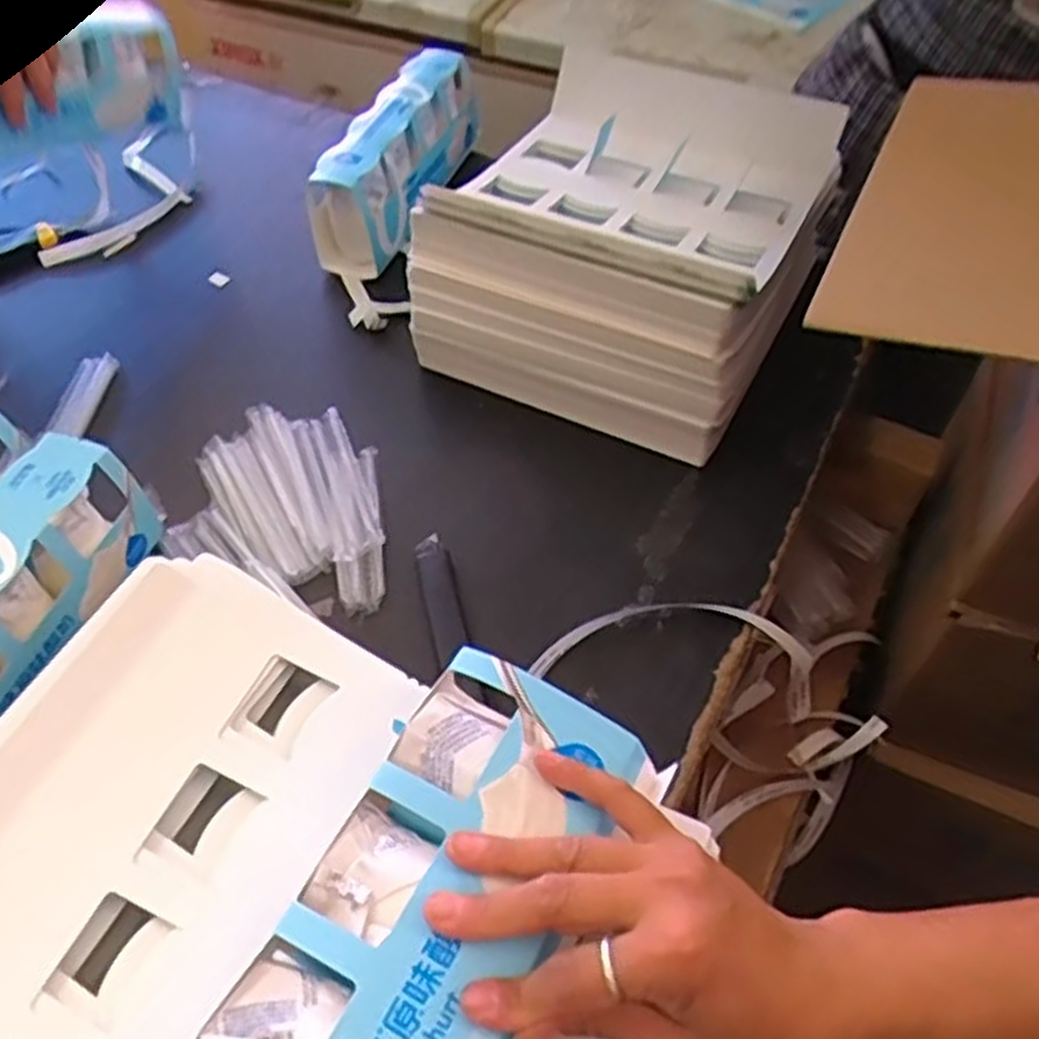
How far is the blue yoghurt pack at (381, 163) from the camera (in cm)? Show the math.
Edge pixels: (465, 57), (320, 264)
True size ≈ 25.9 cm
Apparent size = √((465 - 320)² + (264 - 57)²) = 253 px
Focal length ≈ 880 px
Depth = focal length × true size / apparent size = 880 × 25.9 / 253 = 90.1 cm
